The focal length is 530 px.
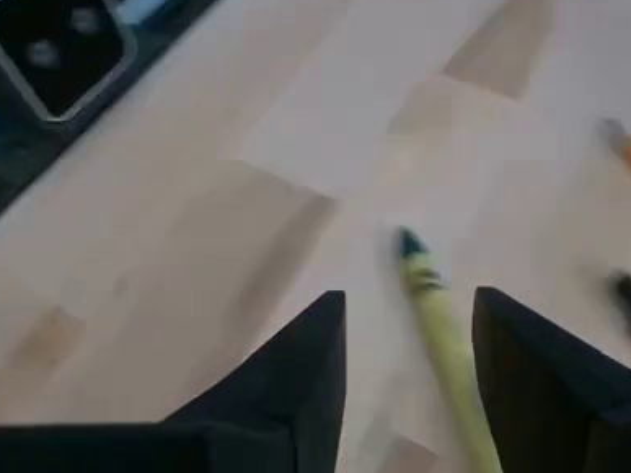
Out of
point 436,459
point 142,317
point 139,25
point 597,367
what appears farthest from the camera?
point 139,25

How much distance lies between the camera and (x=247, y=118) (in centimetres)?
19.0

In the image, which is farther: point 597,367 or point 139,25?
point 139,25

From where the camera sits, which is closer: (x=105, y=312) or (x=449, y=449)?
(x=449, y=449)

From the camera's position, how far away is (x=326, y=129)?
0.186 m

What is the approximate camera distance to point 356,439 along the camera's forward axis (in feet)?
0.432

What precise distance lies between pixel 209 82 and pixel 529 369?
6.48 inches

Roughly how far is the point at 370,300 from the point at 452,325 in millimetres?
24

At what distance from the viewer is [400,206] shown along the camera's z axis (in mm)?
167

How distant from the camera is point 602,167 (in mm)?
171

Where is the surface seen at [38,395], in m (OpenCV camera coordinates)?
(-0.071, 0.041, 0.142)

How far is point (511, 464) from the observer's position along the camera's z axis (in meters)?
0.082

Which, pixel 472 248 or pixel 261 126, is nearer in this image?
pixel 472 248

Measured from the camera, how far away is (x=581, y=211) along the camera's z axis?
16.3 centimetres

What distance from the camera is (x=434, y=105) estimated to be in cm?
19.0

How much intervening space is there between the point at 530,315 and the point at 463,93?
126mm

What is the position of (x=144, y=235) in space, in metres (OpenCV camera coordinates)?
(-0.052, 0.000, 0.166)

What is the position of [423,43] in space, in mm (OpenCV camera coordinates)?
(44, -78, 208)

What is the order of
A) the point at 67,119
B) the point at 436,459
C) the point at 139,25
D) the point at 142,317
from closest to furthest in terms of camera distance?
the point at 436,459 < the point at 142,317 < the point at 67,119 < the point at 139,25

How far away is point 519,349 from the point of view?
2.98 inches

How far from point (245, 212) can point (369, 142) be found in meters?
0.049

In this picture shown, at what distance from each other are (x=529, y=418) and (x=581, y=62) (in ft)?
0.569

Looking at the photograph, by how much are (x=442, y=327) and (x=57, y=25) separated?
0.474 feet
